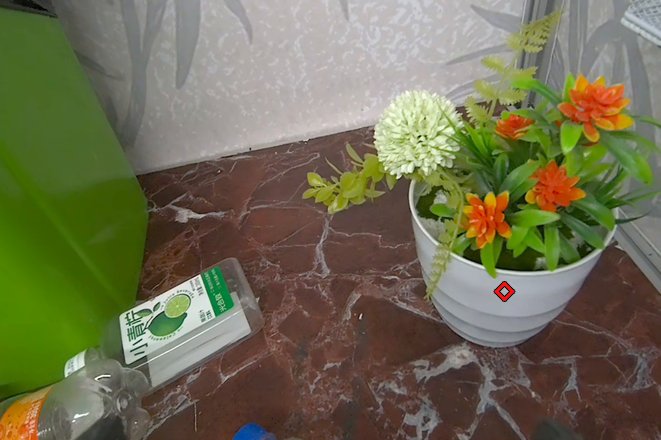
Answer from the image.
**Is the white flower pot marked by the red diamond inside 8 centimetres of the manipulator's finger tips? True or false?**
false

